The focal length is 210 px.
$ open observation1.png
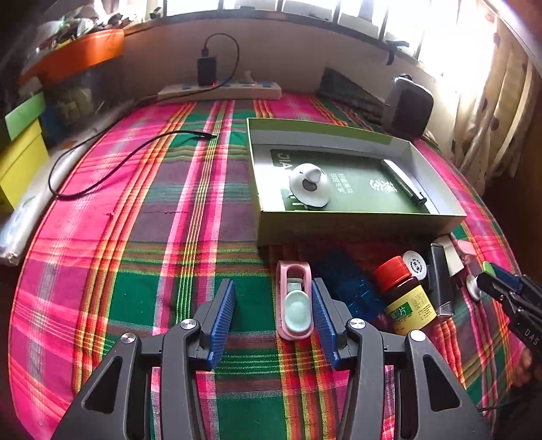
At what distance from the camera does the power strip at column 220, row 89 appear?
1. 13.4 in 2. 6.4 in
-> 1
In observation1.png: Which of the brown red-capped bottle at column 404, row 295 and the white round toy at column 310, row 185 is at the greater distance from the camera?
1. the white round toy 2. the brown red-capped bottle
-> 1
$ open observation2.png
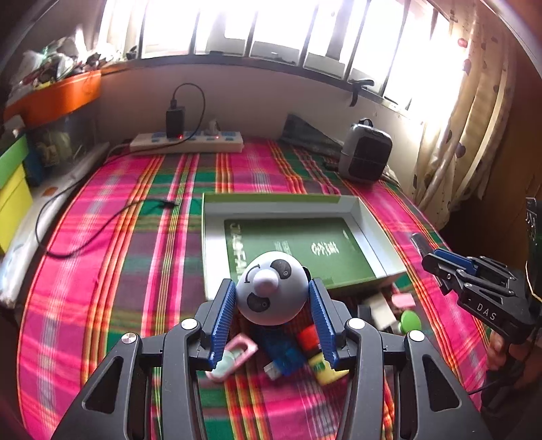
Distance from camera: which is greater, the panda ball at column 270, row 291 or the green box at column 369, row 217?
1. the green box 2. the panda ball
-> 1
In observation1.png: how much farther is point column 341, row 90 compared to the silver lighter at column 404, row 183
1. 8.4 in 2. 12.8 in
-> 1
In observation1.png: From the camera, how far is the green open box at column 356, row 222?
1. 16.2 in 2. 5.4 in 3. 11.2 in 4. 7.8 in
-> 2
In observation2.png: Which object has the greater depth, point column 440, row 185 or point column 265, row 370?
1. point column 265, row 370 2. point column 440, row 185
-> 2
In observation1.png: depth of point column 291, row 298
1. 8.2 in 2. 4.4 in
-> 2
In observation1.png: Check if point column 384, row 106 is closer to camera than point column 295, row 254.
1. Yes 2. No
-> 2
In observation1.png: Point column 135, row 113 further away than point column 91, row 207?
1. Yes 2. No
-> 1
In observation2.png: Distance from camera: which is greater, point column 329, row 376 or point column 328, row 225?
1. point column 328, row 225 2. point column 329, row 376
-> 1
